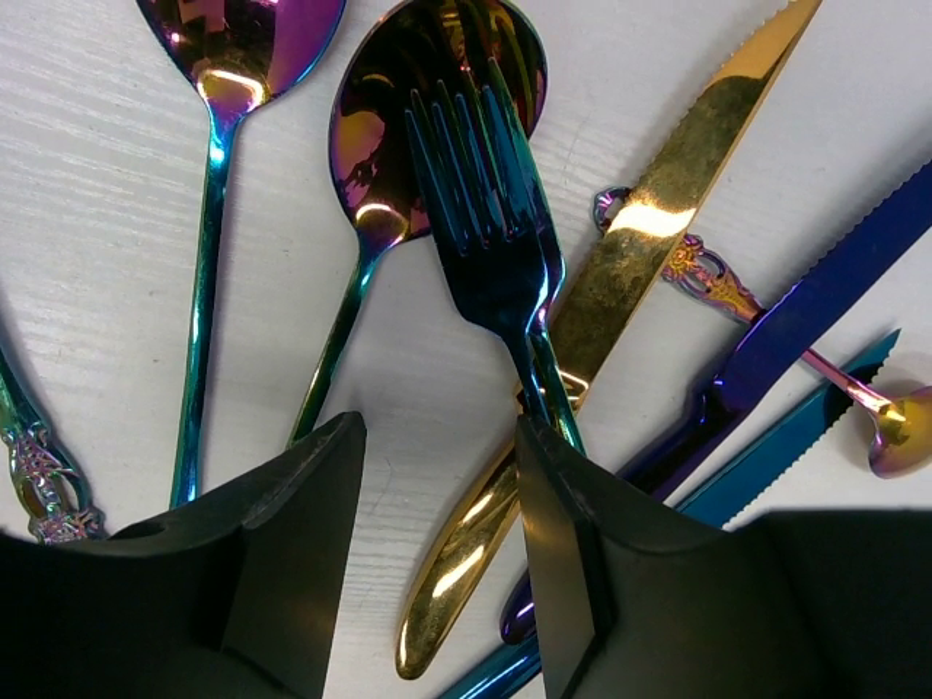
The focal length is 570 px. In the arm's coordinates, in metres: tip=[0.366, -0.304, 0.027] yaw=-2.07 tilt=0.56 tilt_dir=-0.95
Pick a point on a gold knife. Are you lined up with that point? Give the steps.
Gold knife: pixel (622, 268)
Where the gripper would land: (436, 415)
Error right in the picture ≈ 0.047 m
Error up in the picture ≈ 0.039 m
Picture right, in the arm's axes = (cos(yaw), sin(yaw)) = (cos(-2.07), sin(-2.07)) = (-0.479, -0.878)
Picture up, in the arm's axes = (-sin(yaw), cos(yaw)) = (0.878, -0.479)
Move = error right * picture right + error up * picture up = 0.047 * (-0.479, -0.878) + 0.039 * (0.878, -0.479) = (0.012, -0.060) m
Target = tip + move = (0.366, -0.304) + (0.012, -0.060) = (0.378, -0.364) m
Distance to move = sqrt(0.012^2 + (-0.060)^2) = 0.061 m
Lined up (within 0.02 m)? 0.061 >= 0.02, so no
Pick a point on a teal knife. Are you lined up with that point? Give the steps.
Teal knife: pixel (746, 476)
Where the gripper would land: (436, 415)
Error right in the picture ≈ 0.100 m
Error up in the picture ≈ -0.032 m
Picture right, in the arm's axes = (cos(yaw), sin(yaw)) = (cos(-2.07), sin(-2.07)) = (-0.479, -0.878)
Picture up, in the arm's axes = (-sin(yaw), cos(yaw)) = (0.878, -0.479)
Move = error right * picture right + error up * picture up = 0.100 * (-0.479, -0.878) + (-0.032) * (0.878, -0.479) = (-0.076, -0.072) m
Target = tip + move = (0.366, -0.304) + (-0.076, -0.072) = (0.290, -0.376) m
Distance to move = sqrt((-0.076)^2 + (-0.072)^2) = 0.105 m
Lined up (within 0.02 m)? 0.105 >= 0.02, so no
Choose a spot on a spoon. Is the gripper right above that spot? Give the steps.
Spoon: pixel (241, 51)
Where the gripper would land: (436, 415)
Error right in the picture ≈ -0.039 m
Error up in the picture ≈ 0.086 m
Picture right, in the arm's axes = (cos(yaw), sin(yaw)) = (cos(-2.07), sin(-2.07)) = (-0.479, -0.878)
Picture up, in the arm's axes = (-sin(yaw), cos(yaw)) = (0.878, -0.479)
Move = error right * picture right + error up * picture up = -0.039 * (-0.479, -0.878) + 0.086 * (0.878, -0.479) = (0.094, -0.007) m
Target = tip + move = (0.366, -0.304) + (0.094, -0.007) = (0.460, -0.311) m
Distance to move = sqrt(0.094^2 + (-0.007)^2) = 0.094 m
Lined up (within 0.02 m)? 0.094 >= 0.02, so no
